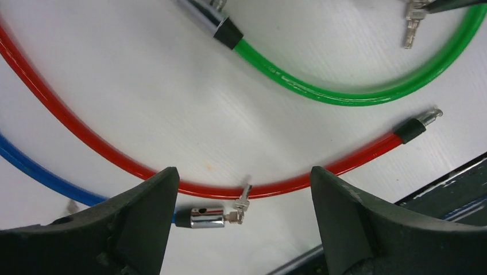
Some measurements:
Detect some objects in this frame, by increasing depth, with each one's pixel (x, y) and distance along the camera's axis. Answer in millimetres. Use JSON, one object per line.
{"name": "red cable lock", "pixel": [145, 171], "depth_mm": 288}
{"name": "silver key", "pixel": [241, 204], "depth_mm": 297}

